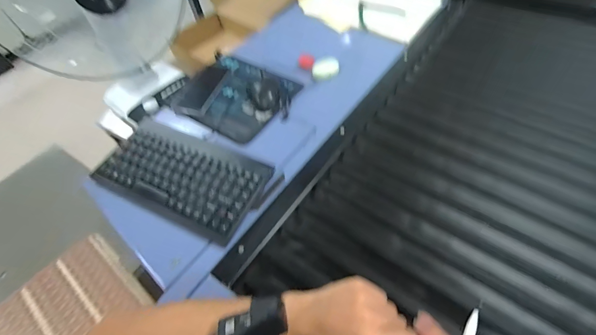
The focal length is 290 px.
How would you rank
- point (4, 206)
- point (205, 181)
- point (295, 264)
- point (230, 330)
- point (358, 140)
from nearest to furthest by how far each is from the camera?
point (230, 330), point (295, 264), point (205, 181), point (358, 140), point (4, 206)

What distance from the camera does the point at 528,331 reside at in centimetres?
35.2

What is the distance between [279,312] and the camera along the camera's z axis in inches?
11.43

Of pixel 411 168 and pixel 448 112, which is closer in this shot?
pixel 411 168

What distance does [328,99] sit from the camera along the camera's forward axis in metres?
0.605

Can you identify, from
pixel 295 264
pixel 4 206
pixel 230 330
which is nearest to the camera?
pixel 230 330

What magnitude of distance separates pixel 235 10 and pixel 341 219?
1214 mm

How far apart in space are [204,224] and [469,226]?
397 mm

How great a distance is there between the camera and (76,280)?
0.718 m

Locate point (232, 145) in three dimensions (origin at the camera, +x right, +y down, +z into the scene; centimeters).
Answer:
(-11.9, -4.1, 54.0)

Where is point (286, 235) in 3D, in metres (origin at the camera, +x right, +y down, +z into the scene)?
(-0.017, 0.104, 0.447)

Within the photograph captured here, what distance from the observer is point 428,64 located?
0.671m

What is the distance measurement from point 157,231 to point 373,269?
0.331 m

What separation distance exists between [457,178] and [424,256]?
154 mm

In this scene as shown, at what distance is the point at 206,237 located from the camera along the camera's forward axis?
1.441ft

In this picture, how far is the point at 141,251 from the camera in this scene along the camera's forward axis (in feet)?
1.455

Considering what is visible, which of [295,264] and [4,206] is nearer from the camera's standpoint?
[295,264]

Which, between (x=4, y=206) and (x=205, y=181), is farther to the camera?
(x=4, y=206)

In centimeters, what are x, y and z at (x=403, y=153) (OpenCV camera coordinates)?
(19.3, -2.6, 52.8)

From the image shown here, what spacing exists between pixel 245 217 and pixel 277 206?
5.3 cm

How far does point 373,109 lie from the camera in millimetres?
577

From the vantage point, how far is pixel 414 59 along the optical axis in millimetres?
663

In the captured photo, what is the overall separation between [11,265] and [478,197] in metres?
1.082
